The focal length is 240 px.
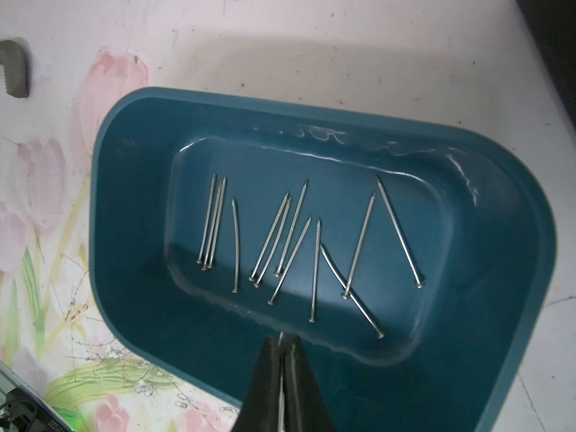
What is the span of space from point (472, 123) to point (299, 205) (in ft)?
0.388

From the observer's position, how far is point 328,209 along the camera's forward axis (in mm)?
179

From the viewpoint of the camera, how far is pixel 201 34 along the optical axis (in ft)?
0.620

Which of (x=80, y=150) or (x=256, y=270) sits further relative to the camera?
(x=80, y=150)

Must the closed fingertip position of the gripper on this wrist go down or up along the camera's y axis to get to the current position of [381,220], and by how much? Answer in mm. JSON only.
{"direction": "up", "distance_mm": 46}

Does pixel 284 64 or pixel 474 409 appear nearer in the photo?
pixel 474 409

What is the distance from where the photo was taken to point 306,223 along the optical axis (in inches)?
7.30

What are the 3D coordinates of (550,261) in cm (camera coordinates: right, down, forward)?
(10.1, 1.6, 9.7)

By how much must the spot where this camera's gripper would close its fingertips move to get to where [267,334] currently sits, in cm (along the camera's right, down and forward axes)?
(-1.4, 4.0, 9.9)

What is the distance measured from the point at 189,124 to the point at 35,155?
0.230 m

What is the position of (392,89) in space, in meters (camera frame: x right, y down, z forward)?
(0.068, -0.077, 0.160)

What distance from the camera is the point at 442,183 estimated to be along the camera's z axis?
0.149 m

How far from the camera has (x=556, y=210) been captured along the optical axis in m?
0.148

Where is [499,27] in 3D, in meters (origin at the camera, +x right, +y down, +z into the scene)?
(0.122, -0.102, 0.142)

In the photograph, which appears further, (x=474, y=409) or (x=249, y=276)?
(x=249, y=276)

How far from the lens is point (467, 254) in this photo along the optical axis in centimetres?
14.1

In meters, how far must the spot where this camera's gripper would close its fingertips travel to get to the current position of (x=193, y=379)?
0.095

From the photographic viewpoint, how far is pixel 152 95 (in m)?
0.133

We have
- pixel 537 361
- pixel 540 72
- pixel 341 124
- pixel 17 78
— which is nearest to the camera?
pixel 341 124

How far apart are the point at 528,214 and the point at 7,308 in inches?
20.99

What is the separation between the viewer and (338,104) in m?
0.169

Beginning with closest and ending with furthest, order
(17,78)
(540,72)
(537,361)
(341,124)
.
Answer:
1. (341,124)
2. (540,72)
3. (537,361)
4. (17,78)

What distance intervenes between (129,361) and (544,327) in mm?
363

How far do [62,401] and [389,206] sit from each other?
452 millimetres

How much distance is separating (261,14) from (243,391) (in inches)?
9.51

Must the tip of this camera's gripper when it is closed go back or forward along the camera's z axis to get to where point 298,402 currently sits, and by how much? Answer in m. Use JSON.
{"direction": "back", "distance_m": 0.033}

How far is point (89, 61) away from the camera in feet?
0.728
